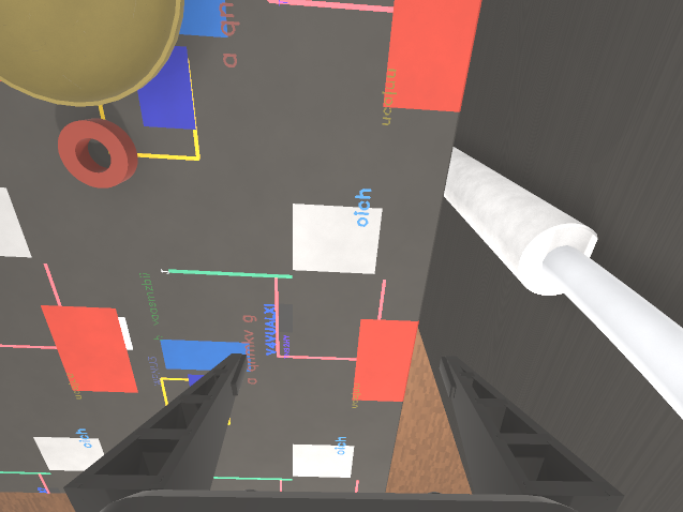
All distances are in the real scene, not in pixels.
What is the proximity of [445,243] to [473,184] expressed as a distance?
32.7 centimetres

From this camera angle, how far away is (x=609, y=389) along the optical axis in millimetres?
354

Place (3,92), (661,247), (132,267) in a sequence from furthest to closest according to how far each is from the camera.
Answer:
(132,267) → (3,92) → (661,247)

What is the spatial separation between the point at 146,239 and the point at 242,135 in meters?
0.16

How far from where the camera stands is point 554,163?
45.9 centimetres

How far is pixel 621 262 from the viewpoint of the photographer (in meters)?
0.35

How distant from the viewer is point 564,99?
1.463 feet

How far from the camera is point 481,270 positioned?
659mm

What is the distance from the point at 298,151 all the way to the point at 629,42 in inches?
13.49

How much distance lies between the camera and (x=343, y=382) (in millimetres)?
496

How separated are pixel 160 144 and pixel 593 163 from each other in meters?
0.46

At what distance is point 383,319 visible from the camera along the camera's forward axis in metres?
0.45

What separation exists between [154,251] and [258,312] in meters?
0.14

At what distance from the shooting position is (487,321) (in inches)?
24.68

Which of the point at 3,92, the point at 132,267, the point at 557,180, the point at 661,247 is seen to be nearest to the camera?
the point at 661,247

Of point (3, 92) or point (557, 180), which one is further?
point (557, 180)

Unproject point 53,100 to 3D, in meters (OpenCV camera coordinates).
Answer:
(-0.222, -0.120, 0.275)

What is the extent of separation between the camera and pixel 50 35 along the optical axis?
0.30 m

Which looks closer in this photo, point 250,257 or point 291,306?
point 250,257

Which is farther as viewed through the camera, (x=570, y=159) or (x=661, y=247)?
(x=570, y=159)

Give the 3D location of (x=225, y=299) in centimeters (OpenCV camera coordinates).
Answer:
(-14.0, 5.3, 43.1)

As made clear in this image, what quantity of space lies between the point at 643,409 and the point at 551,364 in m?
0.13

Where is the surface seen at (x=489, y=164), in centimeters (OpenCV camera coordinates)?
(26.9, -16.7, 65.0)
